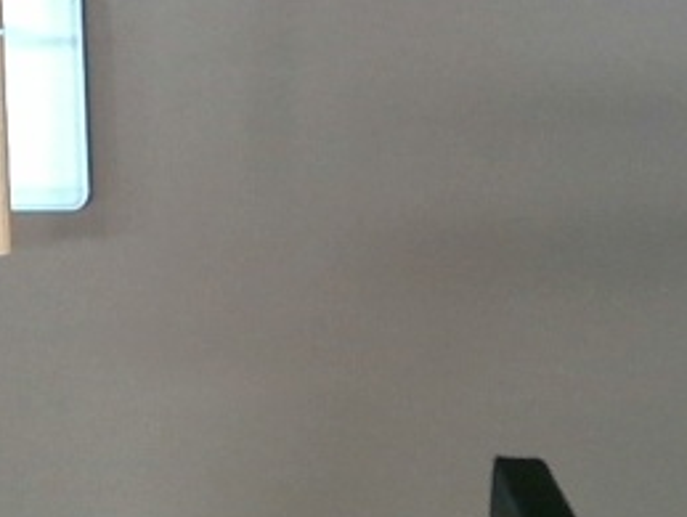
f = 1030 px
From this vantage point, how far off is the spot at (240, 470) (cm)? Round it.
Looks like 70 cm.
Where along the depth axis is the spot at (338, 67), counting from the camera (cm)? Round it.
63 cm from the camera.
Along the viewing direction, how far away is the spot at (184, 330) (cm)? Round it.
Close to 67 cm.
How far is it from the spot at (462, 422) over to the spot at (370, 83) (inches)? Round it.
They're about 9 in apart.
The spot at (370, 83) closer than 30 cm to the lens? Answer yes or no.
no
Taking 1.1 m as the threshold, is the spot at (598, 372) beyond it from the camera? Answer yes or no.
no
